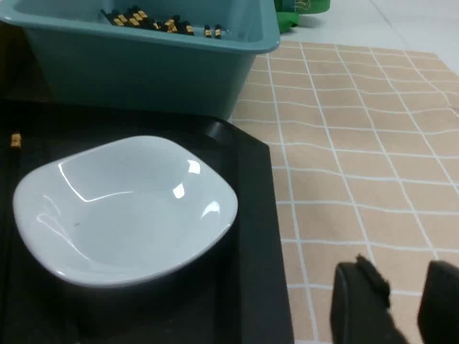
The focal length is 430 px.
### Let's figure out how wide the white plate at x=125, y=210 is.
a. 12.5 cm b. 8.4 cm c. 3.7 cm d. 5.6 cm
a. 12.5 cm

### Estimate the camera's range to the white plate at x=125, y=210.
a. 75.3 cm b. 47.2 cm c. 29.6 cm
c. 29.6 cm

